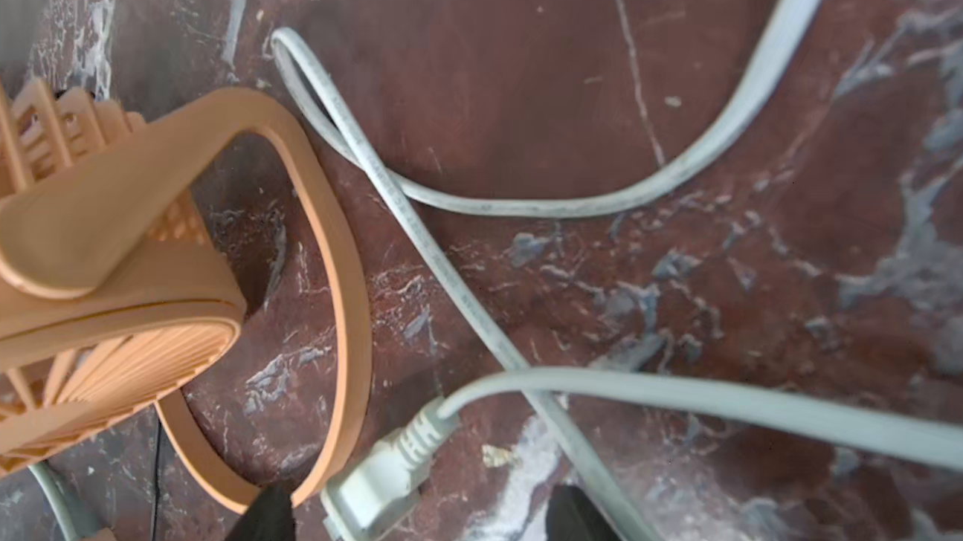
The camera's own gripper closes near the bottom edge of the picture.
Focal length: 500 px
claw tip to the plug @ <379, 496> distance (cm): 4
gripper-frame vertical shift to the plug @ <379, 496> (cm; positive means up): -3
